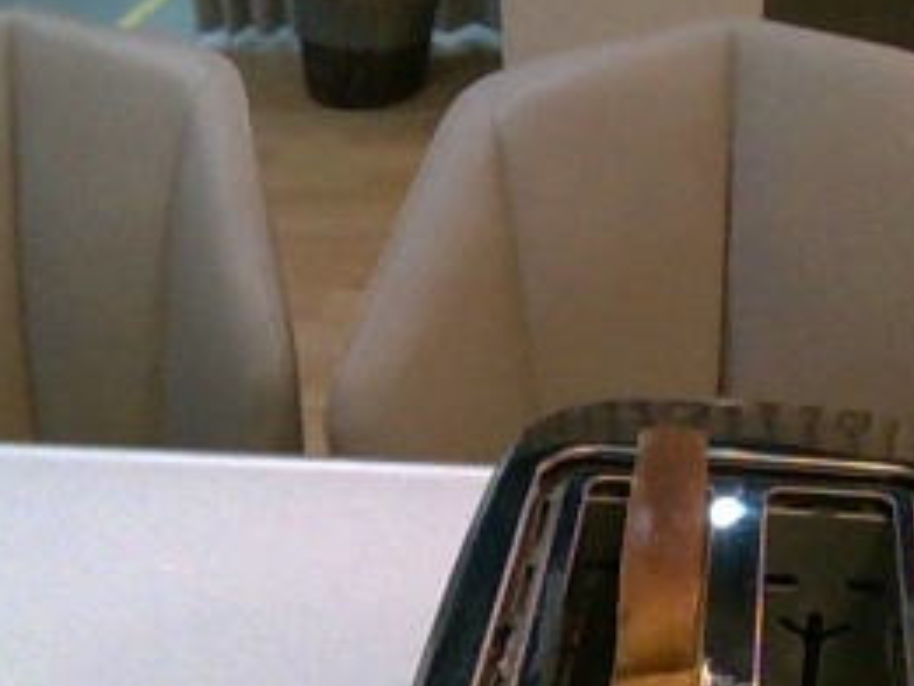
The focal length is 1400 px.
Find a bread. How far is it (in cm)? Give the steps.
Location: (653, 631)
Edge pixels: (617, 634), (705, 639)
Apparent size = sqrt((705 - 617)^2 + (639 - 634)^2) = 88 px
Real size ≈ 2.0 cm
Distance = focal length * real size / apparent size = 1400 * 2.0 / 88 = 31.8 cm
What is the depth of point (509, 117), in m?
0.871
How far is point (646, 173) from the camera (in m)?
0.882
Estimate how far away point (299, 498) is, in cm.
75.9
